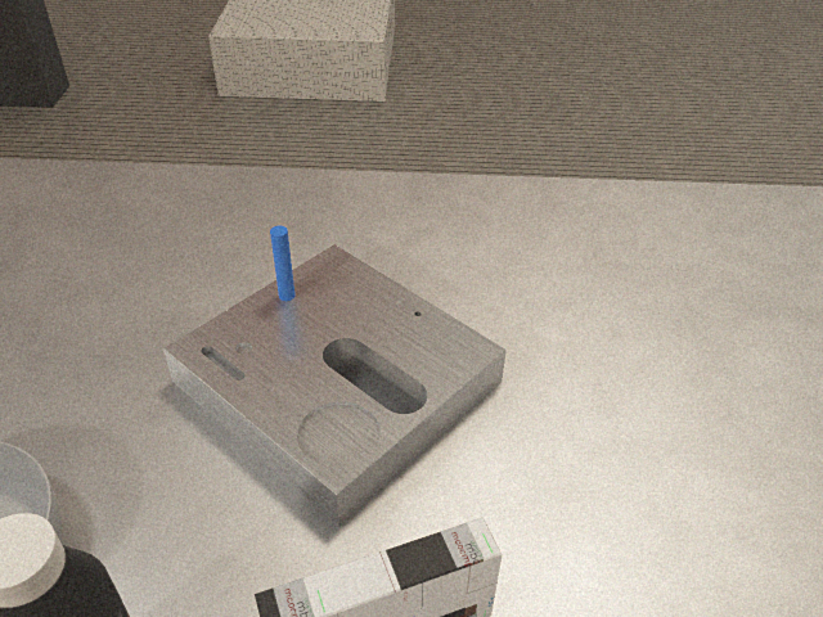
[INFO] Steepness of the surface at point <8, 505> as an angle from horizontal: 0 deg
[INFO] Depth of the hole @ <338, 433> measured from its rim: 3 mm
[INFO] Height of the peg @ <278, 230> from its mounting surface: 56 mm
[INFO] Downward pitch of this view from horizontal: 42 deg
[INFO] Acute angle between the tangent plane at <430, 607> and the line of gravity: 0 deg
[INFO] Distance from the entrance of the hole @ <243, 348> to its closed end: 3 mm
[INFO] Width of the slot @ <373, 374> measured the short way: 29 mm
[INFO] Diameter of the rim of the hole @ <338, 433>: 48 mm
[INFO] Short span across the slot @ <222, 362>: 8 mm
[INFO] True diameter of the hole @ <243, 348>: 11 mm
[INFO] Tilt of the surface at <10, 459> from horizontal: 86 deg
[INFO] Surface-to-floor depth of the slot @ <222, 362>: 7 mm
